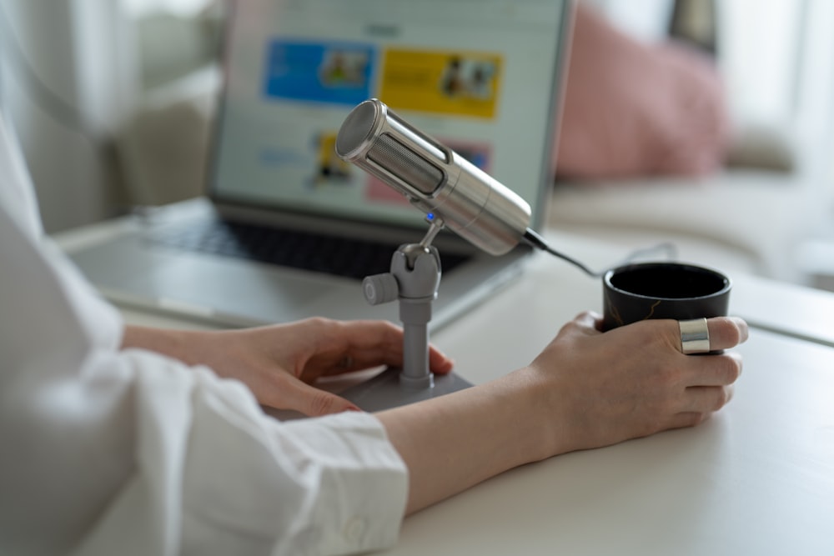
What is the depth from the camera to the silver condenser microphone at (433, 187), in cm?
54.7
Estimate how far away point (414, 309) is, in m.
0.593
